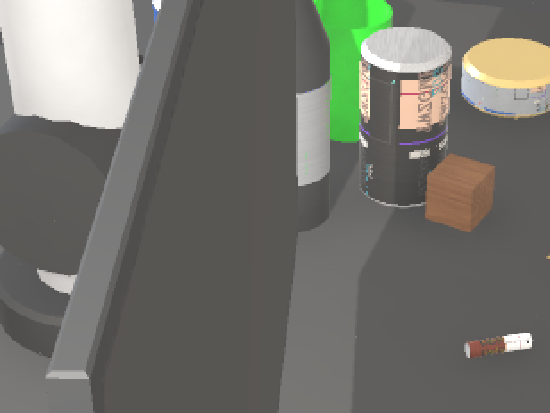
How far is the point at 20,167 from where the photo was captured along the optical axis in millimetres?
976

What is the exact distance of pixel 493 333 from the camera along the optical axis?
1053 mm

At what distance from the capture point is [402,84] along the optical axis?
112.2cm

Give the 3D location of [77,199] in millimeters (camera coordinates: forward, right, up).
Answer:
(973, -118, 4)

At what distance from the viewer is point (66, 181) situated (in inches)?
38.13

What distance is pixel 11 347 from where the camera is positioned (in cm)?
105.2

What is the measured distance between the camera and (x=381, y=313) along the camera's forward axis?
1.074 m

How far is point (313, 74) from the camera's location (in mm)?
1092

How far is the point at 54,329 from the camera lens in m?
1.022

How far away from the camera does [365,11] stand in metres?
1.269
